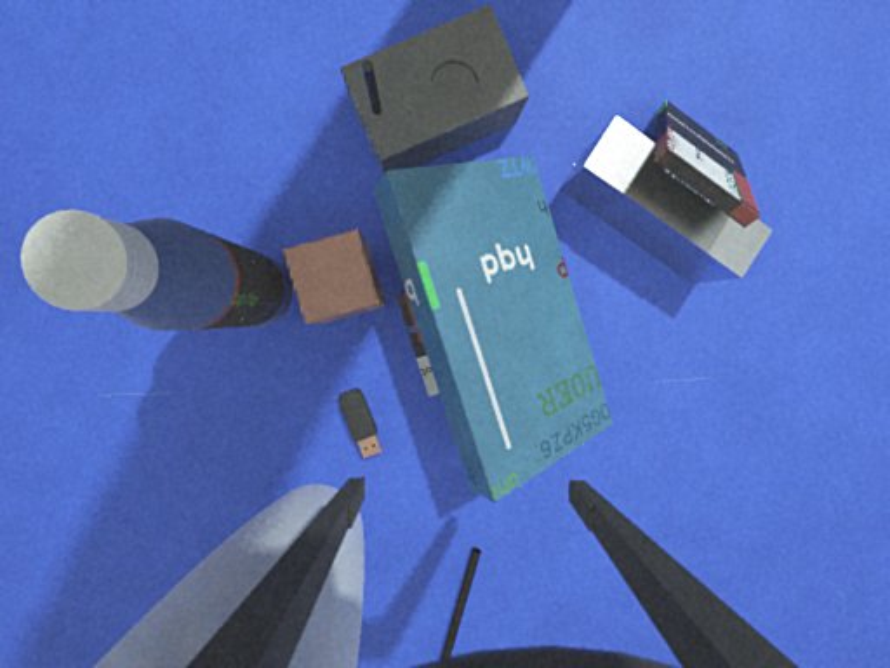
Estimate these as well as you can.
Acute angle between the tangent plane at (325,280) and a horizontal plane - 0 degrees
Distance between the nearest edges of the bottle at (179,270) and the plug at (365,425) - 6.1 centimetres
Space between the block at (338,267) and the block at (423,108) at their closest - 4.2 centimetres
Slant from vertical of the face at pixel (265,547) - 4 degrees
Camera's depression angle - 86 degrees
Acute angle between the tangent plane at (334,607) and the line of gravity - 4 degrees
